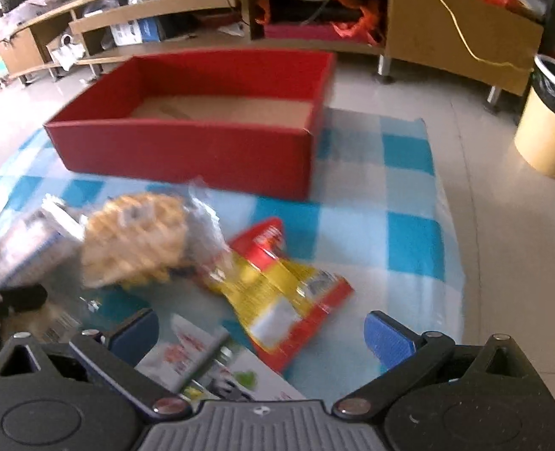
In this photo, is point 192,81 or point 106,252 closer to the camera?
point 106,252

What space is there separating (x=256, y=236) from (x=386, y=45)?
29.94 inches

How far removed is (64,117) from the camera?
28.2cm

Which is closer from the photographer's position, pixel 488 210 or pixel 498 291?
pixel 498 291

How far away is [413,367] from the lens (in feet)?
0.226

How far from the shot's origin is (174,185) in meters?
0.280

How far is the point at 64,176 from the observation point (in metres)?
0.306

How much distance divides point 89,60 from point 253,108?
1059 millimetres

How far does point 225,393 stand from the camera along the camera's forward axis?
0.154 meters

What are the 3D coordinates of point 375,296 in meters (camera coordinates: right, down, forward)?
(0.069, 0.049, 0.211)

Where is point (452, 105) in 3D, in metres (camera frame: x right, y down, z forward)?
(0.537, -0.371, 0.810)

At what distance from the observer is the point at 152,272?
0.625 ft

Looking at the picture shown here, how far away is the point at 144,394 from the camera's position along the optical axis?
57mm

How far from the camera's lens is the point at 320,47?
0.790 metres

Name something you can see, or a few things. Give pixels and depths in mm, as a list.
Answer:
- long wooden TV stand (449,30): 598 mm
- red box (195,144): 238 mm
- red-and-yellow packet (284,297): 183 mm
- waffle bag (136,242): 195 mm
- cloth (407,233): 240 mm

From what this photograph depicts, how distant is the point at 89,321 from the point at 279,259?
13.7cm

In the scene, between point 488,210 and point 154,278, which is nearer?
point 154,278

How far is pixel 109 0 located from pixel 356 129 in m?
1.055
